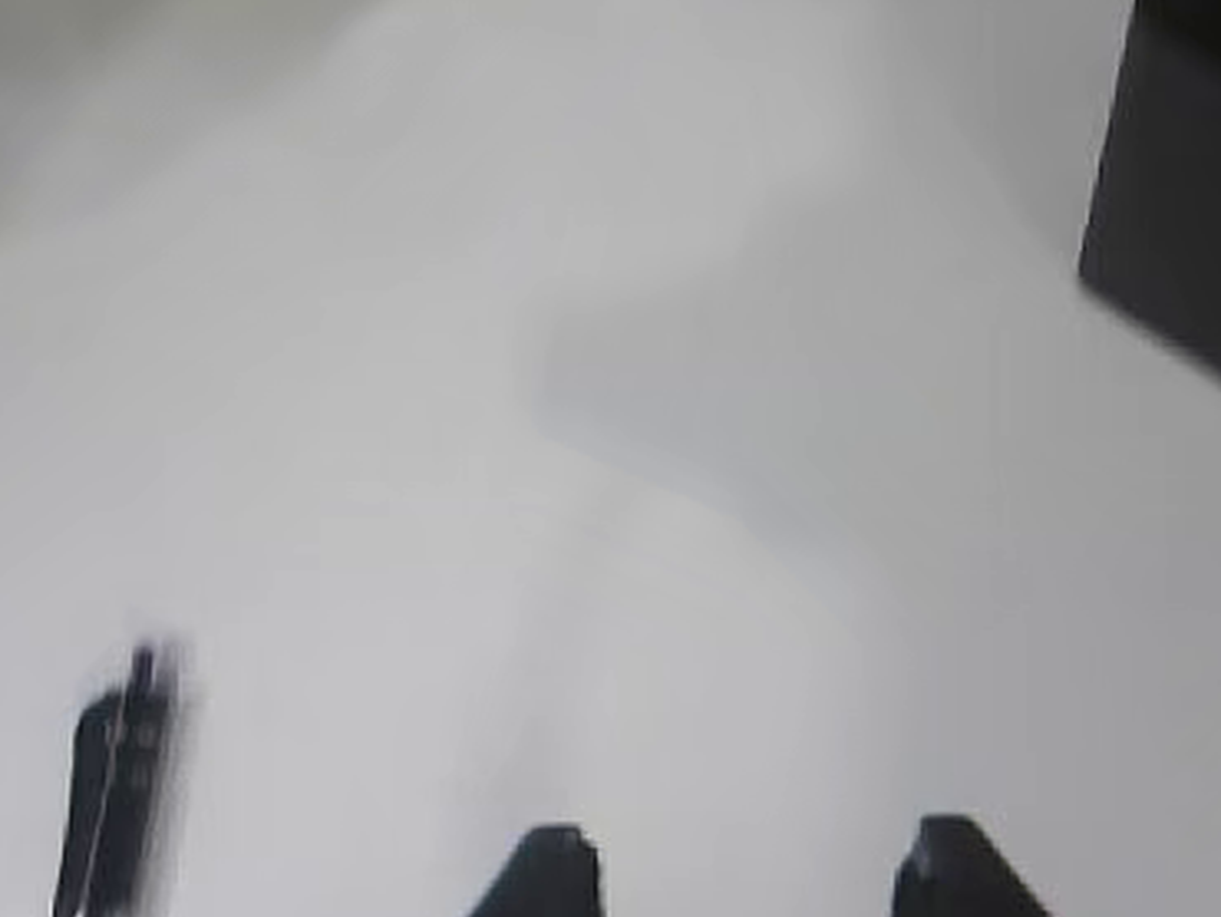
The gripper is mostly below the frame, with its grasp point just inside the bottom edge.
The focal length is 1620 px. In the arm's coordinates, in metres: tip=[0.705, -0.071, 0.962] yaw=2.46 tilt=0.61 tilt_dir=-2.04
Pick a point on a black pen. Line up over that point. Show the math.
Black pen: at (123, 733)
Where the gripper would land: (859, 832)
Offset right in the picture ≈ -0.137 m
Offset up in the picture ≈ 0.020 m
Picture right, in the arm's axes = (cos(yaw), sin(yaw)) = (cos(2.46), sin(2.46)) = (-0.777, 0.630)
Picture up, in the arm's axes = (-sin(yaw), cos(yaw)) = (-0.630, -0.777)
Move = offset right * picture right + offset up * picture up = -0.137 * (-0.777, 0.630) + 0.020 * (-0.630, -0.777) = (0.094, -0.102) m
Goal = tip + move = (0.705, -0.071) + (0.094, -0.102) = (0.799, -0.173) m
Length of the move = sqrt(0.094^2 + (-0.102)^2) = 0.139 m
Already lined up (within 0.02 m)? 0.139 >= 0.02, so no
